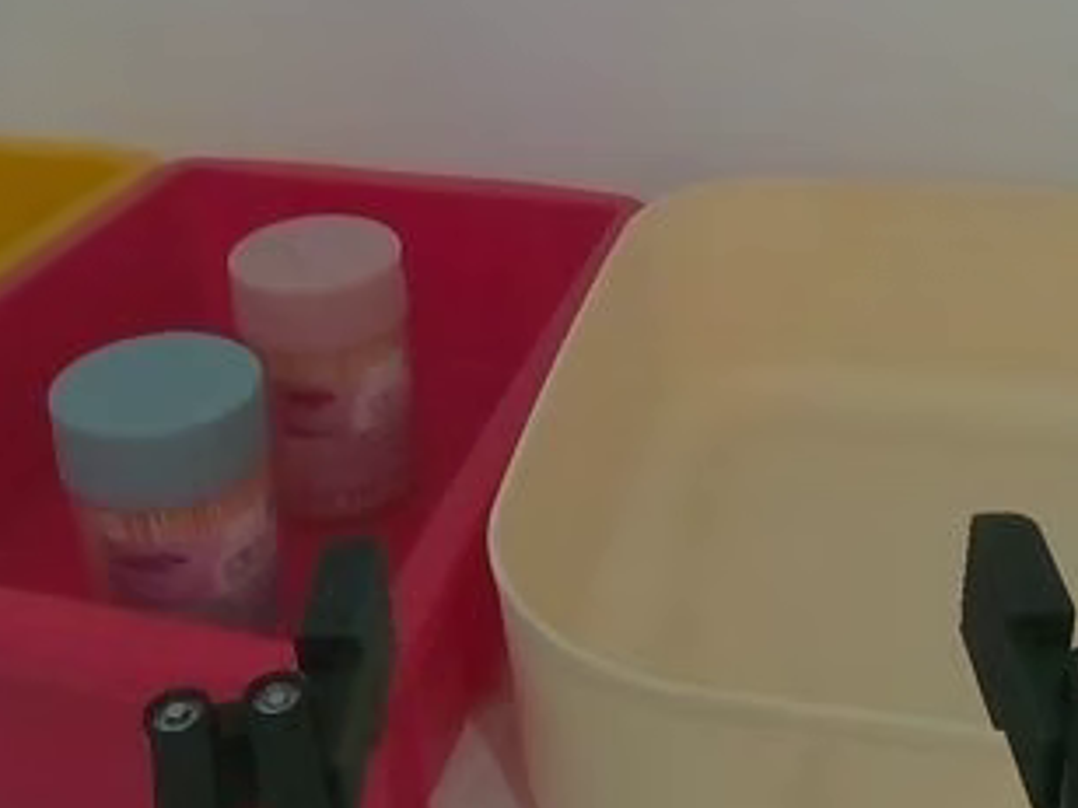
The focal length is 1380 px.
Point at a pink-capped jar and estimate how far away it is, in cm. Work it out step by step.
Pixel: (320, 299)
Endpoints: (310, 220), (349, 514)
Size in pixels = sqrt((349 - 310)^2 + (514 - 220)^2) = 297 px
Physical size: about 8.7 cm
Depth = focal length * physical size / size in pixels = 1380 * 8.7 / 297 = 40.4 cm
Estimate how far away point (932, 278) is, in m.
0.434
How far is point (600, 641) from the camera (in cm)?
35.6
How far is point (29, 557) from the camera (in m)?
0.392
